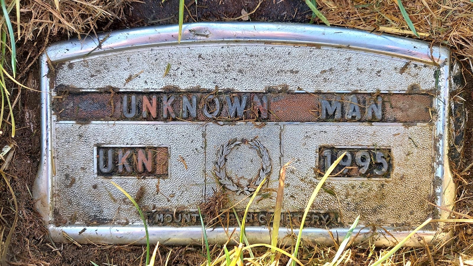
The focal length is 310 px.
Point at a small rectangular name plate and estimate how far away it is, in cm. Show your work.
Position in the image: (244, 133)
Endpoints: (42, 136), (448, 130)
Apparent size = √((448 - 42)² + (136 - 130)²) = 406 px
Actual size ≈ 22.7 cm
Distance = focal length × actual size / apparent size = 310 × 22.7 / 406 = 17.3 cm
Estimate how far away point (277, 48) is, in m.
0.17
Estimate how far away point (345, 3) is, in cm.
16.7
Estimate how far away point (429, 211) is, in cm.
17.4
